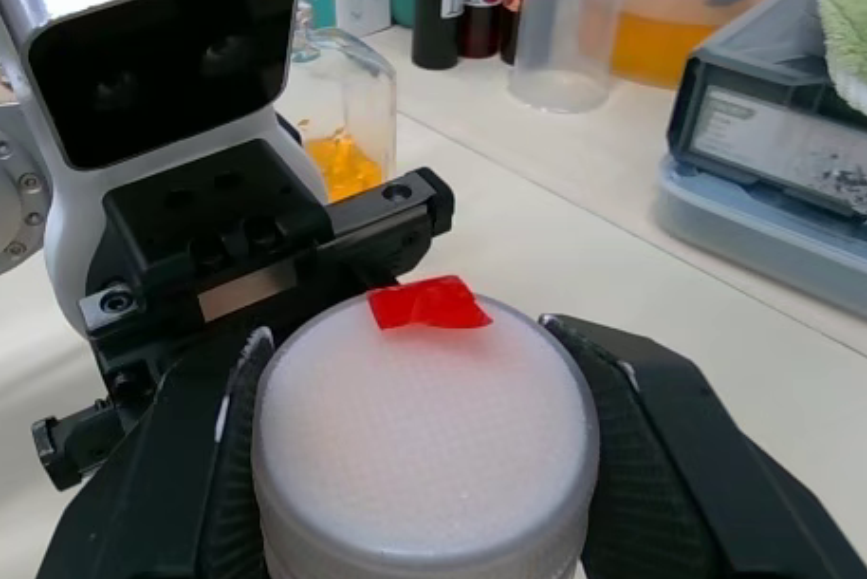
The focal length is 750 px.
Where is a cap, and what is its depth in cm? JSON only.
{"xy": [425, 458], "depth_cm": 7.5}
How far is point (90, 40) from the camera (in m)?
0.099
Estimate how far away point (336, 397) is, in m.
0.082
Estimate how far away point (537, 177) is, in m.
0.461
